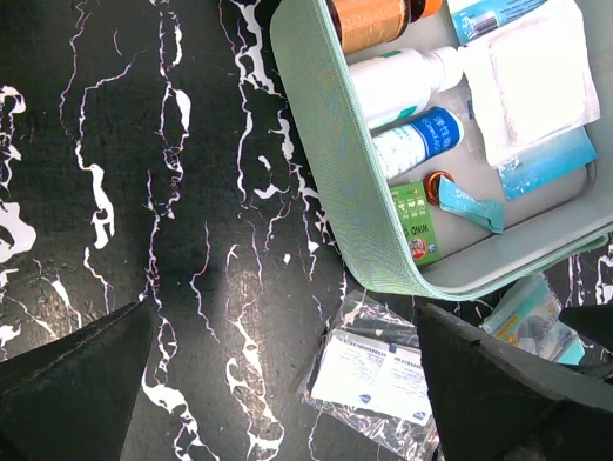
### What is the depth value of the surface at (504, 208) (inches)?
About 14.7 inches

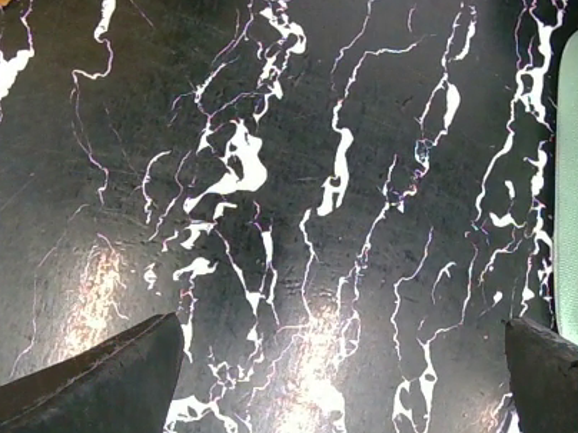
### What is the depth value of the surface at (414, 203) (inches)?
About 12.9 inches

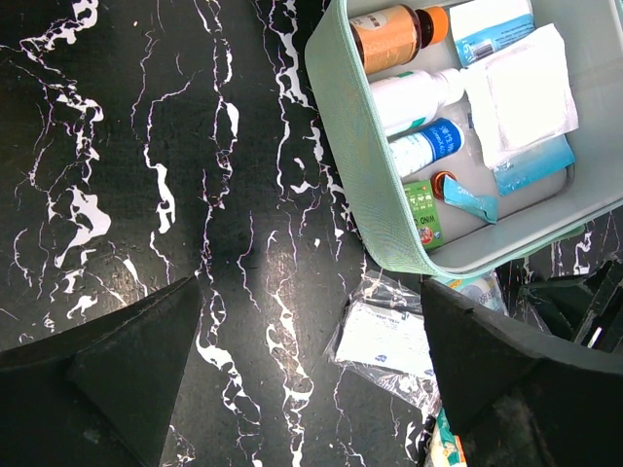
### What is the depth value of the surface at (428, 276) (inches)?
About 13.8 inches

